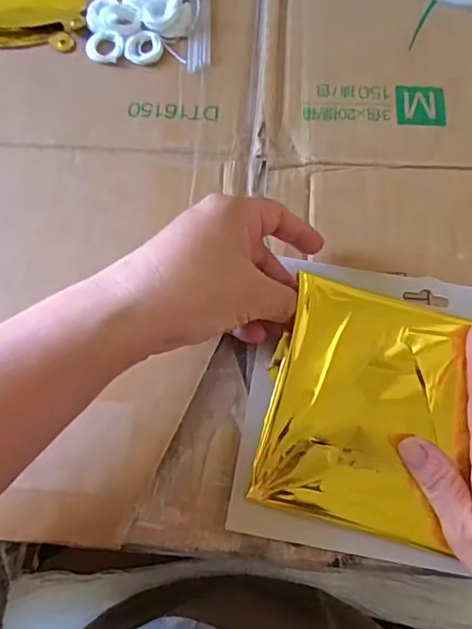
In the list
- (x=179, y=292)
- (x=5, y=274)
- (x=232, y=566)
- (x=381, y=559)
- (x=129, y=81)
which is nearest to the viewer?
(x=179, y=292)

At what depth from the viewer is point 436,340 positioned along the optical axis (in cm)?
31.9

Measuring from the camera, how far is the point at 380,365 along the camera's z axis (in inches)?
12.50

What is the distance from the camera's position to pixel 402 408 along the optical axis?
31.3 cm

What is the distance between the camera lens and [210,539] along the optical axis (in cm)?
31.2

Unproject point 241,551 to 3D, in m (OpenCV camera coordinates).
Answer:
(0.003, 0.133, 0.313)

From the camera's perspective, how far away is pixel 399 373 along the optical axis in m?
0.317

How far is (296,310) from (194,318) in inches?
3.11

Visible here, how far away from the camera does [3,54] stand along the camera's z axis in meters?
0.418

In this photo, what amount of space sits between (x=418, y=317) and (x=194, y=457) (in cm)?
15.2

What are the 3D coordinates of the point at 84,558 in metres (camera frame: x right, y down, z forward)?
(-0.137, 0.220, 0.509)

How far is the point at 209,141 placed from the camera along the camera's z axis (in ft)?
1.257

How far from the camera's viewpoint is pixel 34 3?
17.06 inches

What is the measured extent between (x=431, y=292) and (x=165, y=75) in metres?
0.243

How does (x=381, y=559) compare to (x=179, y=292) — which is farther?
(x=381, y=559)

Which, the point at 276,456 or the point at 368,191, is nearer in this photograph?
the point at 276,456

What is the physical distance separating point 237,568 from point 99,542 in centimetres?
18.6

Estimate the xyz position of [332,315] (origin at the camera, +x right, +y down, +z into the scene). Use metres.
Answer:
(0.055, 0.000, 0.315)

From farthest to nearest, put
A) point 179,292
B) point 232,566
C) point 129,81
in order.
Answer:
point 232,566 > point 129,81 > point 179,292

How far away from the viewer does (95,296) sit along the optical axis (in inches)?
9.52

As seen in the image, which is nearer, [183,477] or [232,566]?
[183,477]

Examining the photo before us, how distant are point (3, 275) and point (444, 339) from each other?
0.274m

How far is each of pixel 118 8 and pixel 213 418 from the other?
30.9 centimetres
